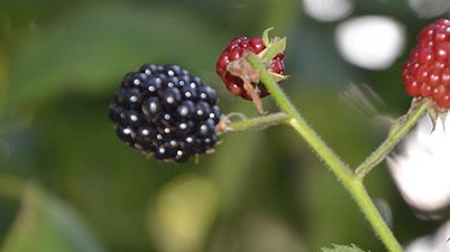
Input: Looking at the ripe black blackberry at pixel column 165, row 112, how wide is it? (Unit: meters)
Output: Somewhere near 0.018 m.
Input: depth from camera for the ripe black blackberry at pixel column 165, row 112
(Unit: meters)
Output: Approximately 0.319 m.
